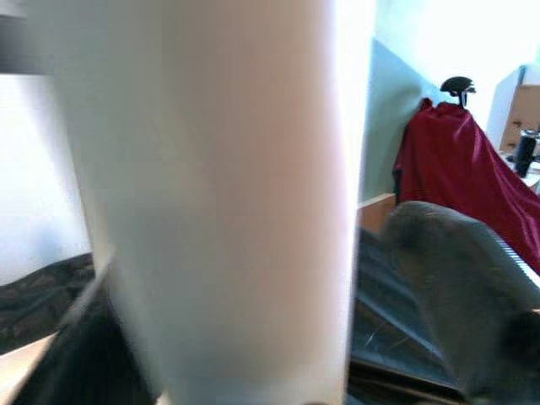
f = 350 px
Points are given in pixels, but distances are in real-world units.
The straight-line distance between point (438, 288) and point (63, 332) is 76 mm.
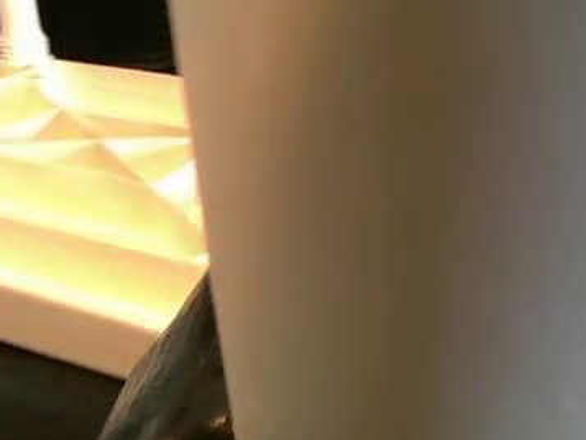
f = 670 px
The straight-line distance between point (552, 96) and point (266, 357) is 34 mm.
